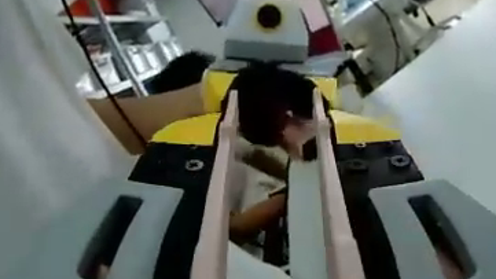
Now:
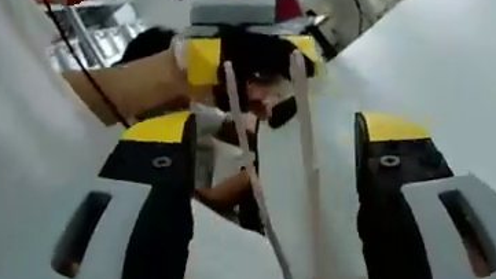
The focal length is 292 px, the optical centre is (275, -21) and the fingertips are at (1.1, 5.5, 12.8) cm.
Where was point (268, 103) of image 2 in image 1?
[299, 141]
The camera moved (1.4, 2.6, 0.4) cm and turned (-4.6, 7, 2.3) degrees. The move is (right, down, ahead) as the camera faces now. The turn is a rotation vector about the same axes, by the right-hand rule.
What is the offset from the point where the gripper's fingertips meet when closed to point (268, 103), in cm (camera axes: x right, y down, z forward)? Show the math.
Same point in image 1: (299, 141)
Lens distortion: too large to triangulate
Depth by eye ≈ 27.4 cm
Right of the camera ≈ -0.7 cm
Down from the camera ≈ 12.4 cm
Offset = (right, down, depth) − fingertips = (-0.7, 12.4, 27.4) − (1.1, 5.5, 12.8) = (-1.8, 6.9, 14.6) cm
Between the fingers? no
